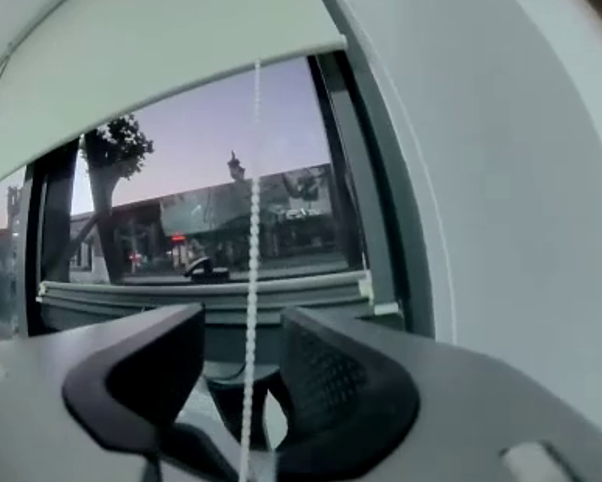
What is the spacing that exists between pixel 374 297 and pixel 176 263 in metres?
0.34

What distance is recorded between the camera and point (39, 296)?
39.3 cm

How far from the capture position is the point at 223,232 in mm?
402

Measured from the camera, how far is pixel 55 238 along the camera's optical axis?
0.42m

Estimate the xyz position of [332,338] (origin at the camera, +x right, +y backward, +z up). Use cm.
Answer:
(1.1, -7.9, -3.2)

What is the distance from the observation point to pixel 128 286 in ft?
1.28

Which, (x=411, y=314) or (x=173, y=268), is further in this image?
(x=173, y=268)

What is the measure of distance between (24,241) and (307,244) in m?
0.74

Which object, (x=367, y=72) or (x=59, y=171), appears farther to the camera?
(x=59, y=171)

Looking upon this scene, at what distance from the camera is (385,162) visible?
0.31 metres

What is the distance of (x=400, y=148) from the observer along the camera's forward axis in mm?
311

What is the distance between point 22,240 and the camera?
0.37 metres

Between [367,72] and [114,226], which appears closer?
[367,72]

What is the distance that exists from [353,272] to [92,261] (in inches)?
22.07

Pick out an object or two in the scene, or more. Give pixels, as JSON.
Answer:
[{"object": "window", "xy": [206, 221]}, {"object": "chain", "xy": [255, 204]}]

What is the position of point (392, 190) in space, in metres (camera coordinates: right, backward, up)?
(0.125, -0.314, 0.064)

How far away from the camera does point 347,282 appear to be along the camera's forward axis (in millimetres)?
352

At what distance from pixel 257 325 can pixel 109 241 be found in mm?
385
